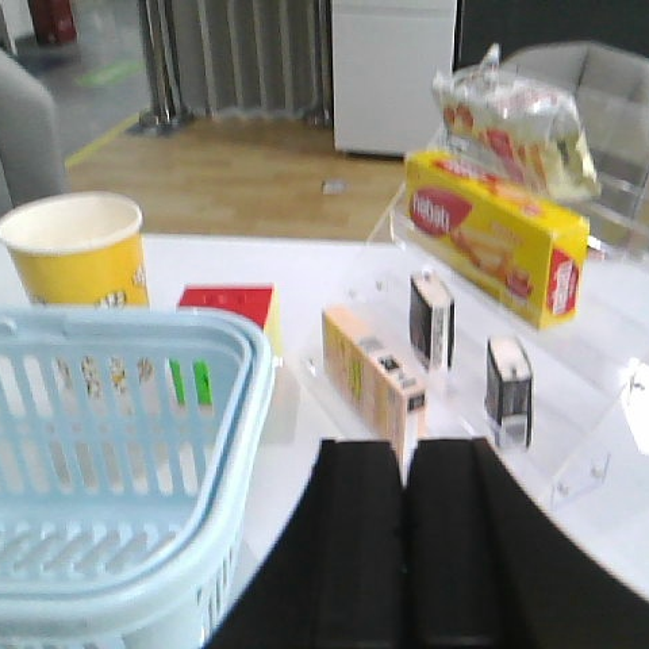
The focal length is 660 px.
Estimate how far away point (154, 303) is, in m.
0.811
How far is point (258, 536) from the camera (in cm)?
52.2
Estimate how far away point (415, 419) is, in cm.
55.5
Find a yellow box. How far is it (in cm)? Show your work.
Location: (506, 237)
Endpoints: (470, 279), (515, 184)
Span in pixels = √((515 - 470)² + (279 - 184)²) = 105 px
True span ≈ 8.8 cm
Depth = focal length × true span / span in pixels = 660 × 8.8 / 105 = 55.3 cm
